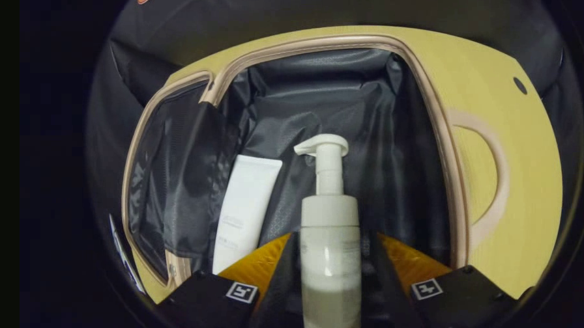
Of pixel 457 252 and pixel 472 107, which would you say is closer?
pixel 457 252

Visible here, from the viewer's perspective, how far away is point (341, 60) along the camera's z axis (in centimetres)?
23.6

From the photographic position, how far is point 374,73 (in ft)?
0.789

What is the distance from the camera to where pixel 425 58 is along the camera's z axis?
287mm

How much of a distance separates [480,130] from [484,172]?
7.5 centimetres

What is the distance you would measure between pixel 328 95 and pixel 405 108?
4.10 inches

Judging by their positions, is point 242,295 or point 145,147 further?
point 145,147

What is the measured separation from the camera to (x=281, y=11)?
37.1 cm

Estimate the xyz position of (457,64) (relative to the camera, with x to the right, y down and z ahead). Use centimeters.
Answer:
(29.7, -21.5, 26.7)

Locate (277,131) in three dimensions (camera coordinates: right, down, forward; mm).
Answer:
(-18, -45, 261)

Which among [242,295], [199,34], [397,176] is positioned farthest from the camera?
[199,34]

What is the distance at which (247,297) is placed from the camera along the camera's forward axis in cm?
6.7

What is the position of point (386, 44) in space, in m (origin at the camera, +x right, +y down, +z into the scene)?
(0.108, -0.167, 0.205)

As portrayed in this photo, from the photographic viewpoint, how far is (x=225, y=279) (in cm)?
8.0

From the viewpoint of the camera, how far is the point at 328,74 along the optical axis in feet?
0.836

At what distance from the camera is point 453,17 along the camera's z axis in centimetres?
29.2

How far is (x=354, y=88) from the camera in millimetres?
260

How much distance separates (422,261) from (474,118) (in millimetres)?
277

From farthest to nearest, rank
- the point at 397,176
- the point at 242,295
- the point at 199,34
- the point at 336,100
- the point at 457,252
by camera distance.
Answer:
the point at 199,34, the point at 336,100, the point at 397,176, the point at 457,252, the point at 242,295

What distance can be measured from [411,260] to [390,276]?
0.070 feet

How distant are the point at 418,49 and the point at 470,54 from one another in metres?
0.128

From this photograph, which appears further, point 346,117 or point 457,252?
point 346,117

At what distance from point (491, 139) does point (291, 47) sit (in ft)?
1.029
